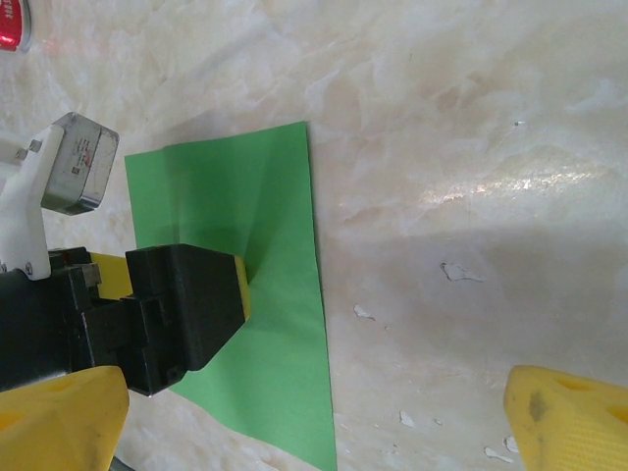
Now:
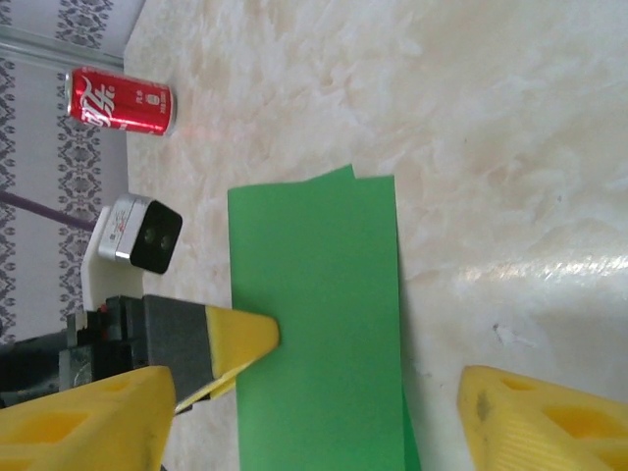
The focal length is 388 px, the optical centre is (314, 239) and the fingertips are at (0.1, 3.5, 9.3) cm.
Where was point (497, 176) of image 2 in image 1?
[448, 98]
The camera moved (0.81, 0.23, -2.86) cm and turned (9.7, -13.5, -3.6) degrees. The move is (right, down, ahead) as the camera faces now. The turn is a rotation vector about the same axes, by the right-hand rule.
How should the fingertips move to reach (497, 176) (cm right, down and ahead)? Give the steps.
In image 1: (448, 98)
Lens distortion: small
With the camera's turn undone = (448, 98) rotated by (-9.7, 13.5, 3.6) degrees = (560, 169)
Shift in x = 560 − 497 = 63 px
Pixels from centre = 560 − 314 = 246 px
Depth = (focal length × move right − pixels from centre × move ahead) / shift = (388 × 0.81 − 246 × (-2.86)) / 63 = (314.28 − (-703.56)) / 63 = 1017.84 / 63 = 16.2 cm
Right of the camera ≈ 7.8 cm
Down from the camera ≈ -2.7 cm
Offset = (right, down, depth) − fingertips = (7.8, -2.7, 16.2) − (0.1, 3.5, 9.3) = (7.7, -6.2, 6.9) cm
Between the fingers? no
